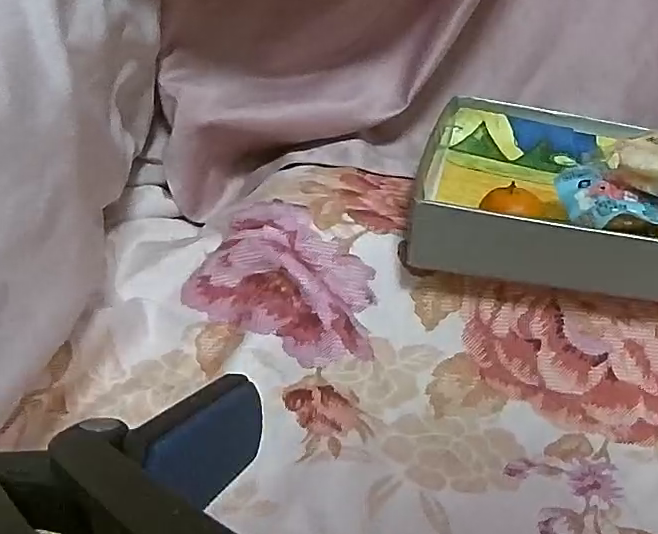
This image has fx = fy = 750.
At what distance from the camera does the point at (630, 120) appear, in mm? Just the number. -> 612
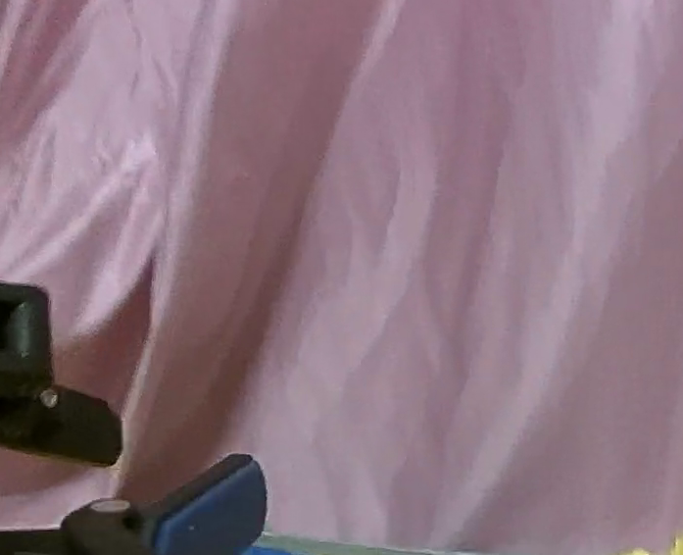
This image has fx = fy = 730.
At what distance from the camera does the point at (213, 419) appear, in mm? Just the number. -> 564
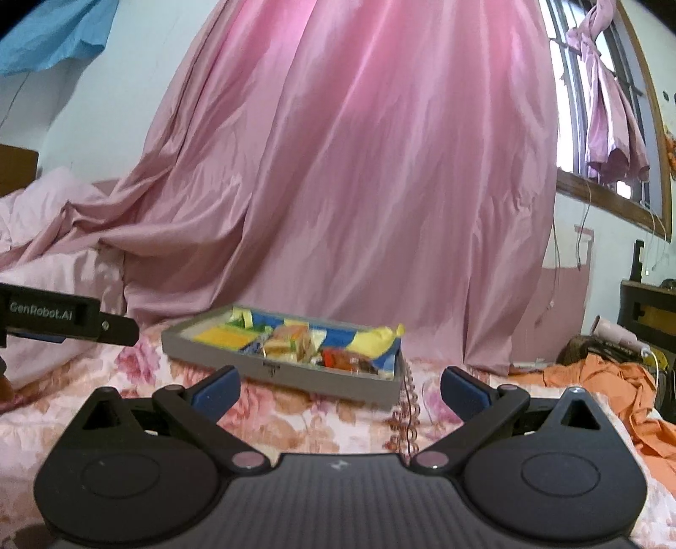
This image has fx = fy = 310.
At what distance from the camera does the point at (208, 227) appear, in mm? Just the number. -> 548
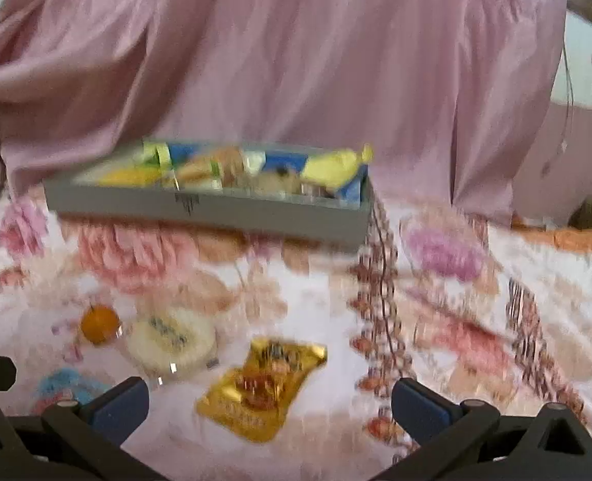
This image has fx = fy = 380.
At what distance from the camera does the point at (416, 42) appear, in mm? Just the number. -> 575
